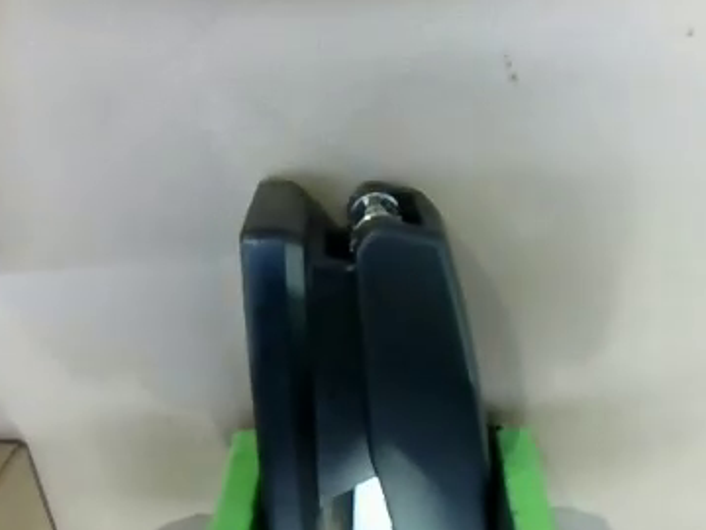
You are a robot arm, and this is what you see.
### Taking the black stapler @ (357, 395) as the reference, how far behind it is the point at (85, 289) in depth?
0.03 m

### How much is the distance from the black stapler @ (357, 395) to the point at (463, 110)?
0.06 m

### Estimate the distance from the camera to the point at (153, 407).
0.15 m

